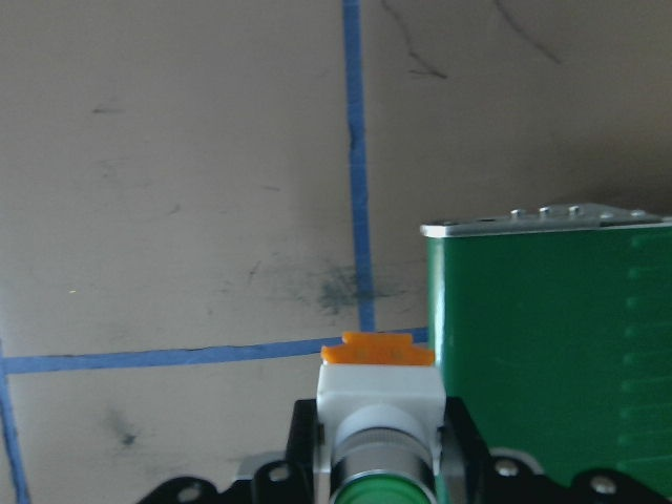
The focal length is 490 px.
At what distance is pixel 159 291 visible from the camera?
0.307 m

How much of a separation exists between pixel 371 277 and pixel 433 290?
0.229 feet

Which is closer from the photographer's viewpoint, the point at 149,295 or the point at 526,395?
the point at 526,395

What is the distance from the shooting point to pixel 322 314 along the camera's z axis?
1.022 ft

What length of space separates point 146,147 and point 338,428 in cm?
22.3

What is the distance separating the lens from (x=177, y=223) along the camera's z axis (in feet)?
0.983

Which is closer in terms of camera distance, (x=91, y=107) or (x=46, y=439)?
(x=91, y=107)

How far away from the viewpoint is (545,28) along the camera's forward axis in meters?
0.283

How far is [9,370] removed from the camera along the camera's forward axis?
1.029ft

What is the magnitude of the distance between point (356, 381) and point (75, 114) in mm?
249

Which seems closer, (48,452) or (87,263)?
(87,263)

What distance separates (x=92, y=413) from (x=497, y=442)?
0.255 m

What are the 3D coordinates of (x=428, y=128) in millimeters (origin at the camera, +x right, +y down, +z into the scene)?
(52, -72, 292)

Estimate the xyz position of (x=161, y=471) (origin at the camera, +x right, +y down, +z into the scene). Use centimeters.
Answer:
(-12.3, 15.1, 32.9)

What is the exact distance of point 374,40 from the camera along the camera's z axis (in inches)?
11.12

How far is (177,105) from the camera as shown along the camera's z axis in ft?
0.942

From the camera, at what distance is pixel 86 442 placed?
324 mm
